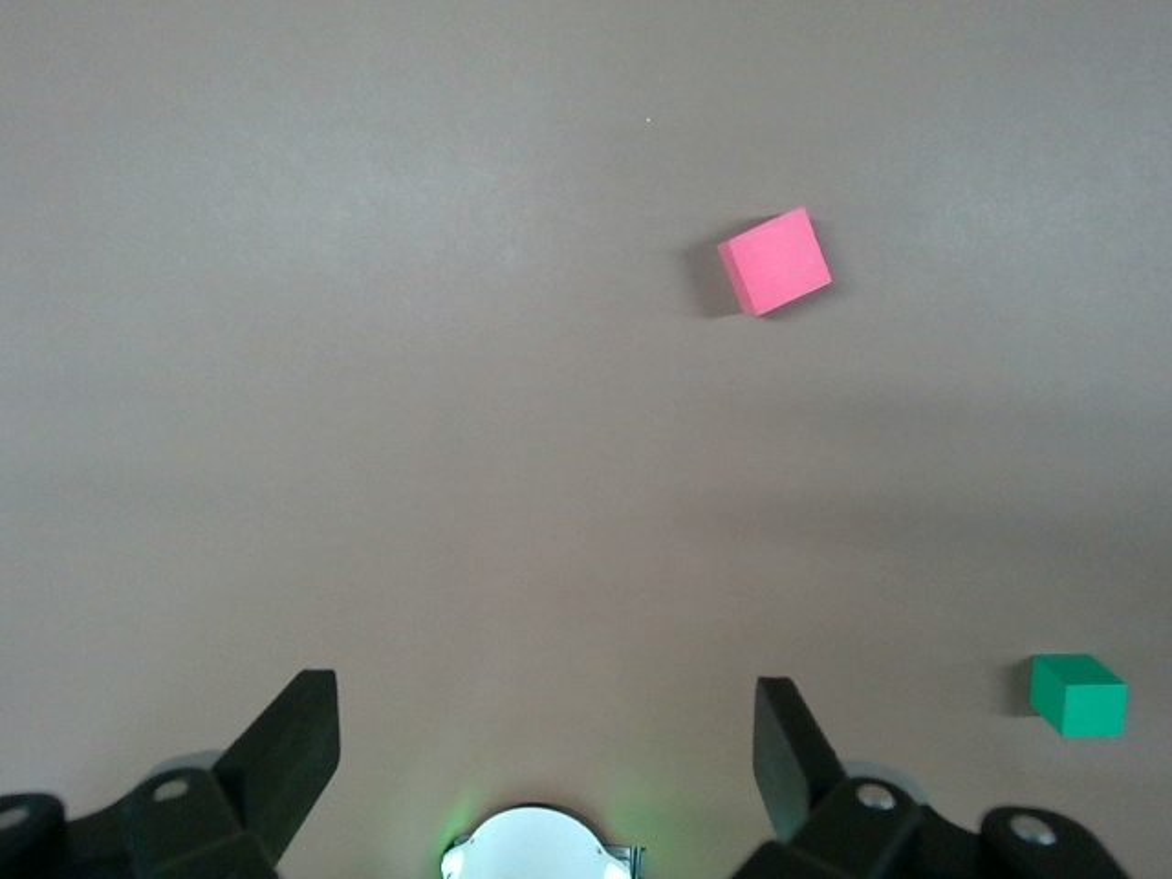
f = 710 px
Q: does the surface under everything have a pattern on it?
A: no, it looks plain, with just some soft shiny patches and faint shadows.
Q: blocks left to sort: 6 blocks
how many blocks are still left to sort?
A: there are 6 blocks left to sort.
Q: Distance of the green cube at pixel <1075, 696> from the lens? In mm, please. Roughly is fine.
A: Looks like 588 millimeters.
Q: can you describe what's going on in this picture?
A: a pink cube and a green cube sit apart on a plain grey-brown surface. two black gripper fingers reach in from the bottom corners, with a rounded white thing between them at the bottom edge. there's a faint green glow around the white part.
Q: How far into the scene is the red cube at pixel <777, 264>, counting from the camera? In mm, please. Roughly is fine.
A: Estimated at 515 millimeters.
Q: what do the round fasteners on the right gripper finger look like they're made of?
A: they look like shiny metal.
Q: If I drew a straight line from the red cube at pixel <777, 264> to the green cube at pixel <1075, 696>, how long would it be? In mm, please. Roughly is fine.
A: Estimated: 441 millimeters.
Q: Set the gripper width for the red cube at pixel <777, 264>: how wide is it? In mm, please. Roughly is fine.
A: 67 millimeters or so.
